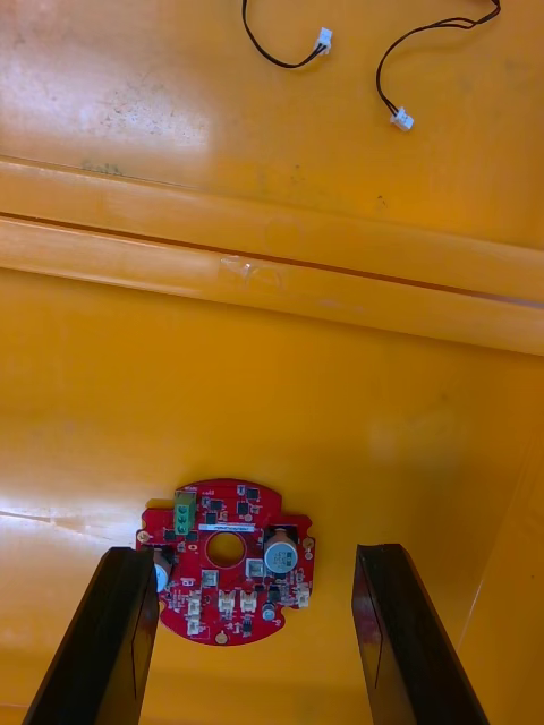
Operator: Is it the case that the spot at <476, 310> lies farther from the camera than the red round board located at <227, 579>?
Robot: no
Operator: How far is the spot at <513, 525> from where the picture was taken? Reply in plain English.
Robot: Maybe 231 millimetres.
Operator: Is the gap between the camera and the spot at <49, 83> smaller than 280 millimetres?
Robot: yes
Operator: Estimate how far from the lens the spot at <175, 722> is. Reply in plain English.
Robot: About 267 millimetres.
Operator: What's the camera depth reading for the spot at <351, 571>? Reply in plain English.
Robot: Roughly 242 millimetres.
Operator: So how far away from us is the spot at <481, 201> in this picture? Reply in plain English.
Robot: About 192 millimetres.
